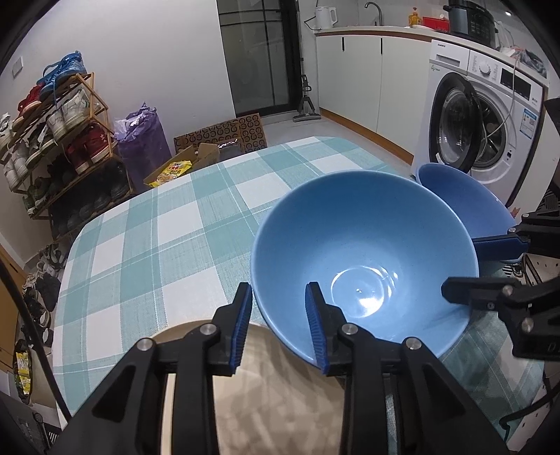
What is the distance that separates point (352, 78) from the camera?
124.8 cm

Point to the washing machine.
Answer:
(490, 116)

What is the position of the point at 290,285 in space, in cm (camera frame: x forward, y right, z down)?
(16.8, 1.0, 4.2)

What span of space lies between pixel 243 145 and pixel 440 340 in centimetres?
120.0

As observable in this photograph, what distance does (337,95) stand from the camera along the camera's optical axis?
1.50m

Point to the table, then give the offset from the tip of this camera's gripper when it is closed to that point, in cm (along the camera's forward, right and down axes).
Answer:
(158,224), offset (19.1, -20.2, -4.9)

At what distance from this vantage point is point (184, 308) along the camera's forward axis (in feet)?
0.72

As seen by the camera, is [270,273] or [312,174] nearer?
[270,273]

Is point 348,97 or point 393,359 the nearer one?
point 393,359

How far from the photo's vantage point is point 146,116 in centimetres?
62.2

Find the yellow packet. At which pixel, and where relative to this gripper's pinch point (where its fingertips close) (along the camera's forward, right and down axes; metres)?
(173, 172), offset (0.627, -0.414, -0.275)

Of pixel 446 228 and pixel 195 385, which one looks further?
pixel 446 228

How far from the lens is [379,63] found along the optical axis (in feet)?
3.13

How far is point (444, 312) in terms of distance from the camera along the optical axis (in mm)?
117

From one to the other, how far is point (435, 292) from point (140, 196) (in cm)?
51.0

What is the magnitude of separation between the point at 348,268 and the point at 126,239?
1.136 ft

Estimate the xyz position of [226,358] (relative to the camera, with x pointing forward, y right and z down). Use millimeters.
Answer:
(67, -19, 46)

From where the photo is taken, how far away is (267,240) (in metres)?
0.16

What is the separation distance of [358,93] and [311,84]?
55.7 cm

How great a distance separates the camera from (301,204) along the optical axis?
0.18m
